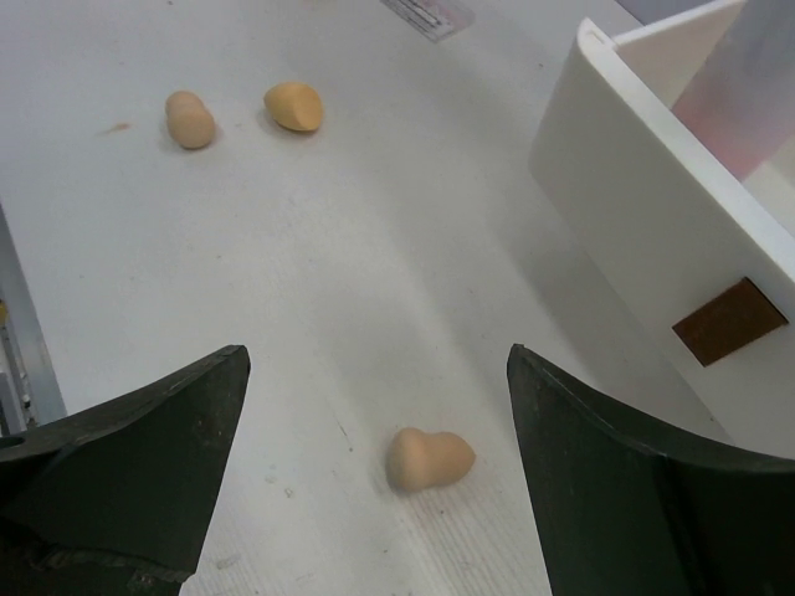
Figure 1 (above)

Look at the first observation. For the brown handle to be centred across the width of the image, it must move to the left.
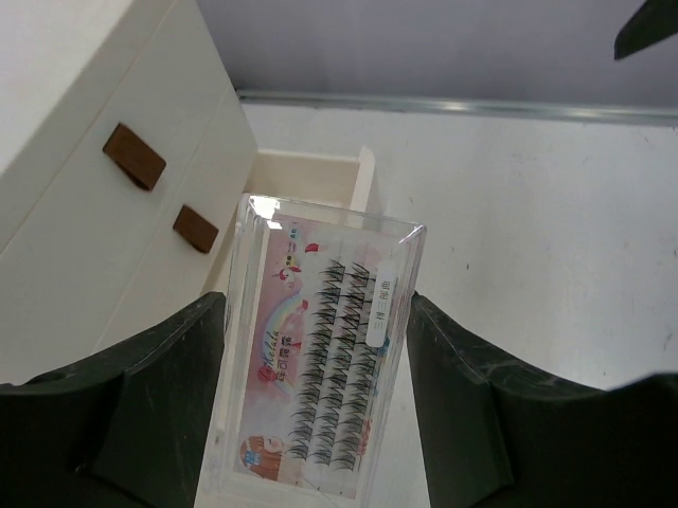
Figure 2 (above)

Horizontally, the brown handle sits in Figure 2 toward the left.
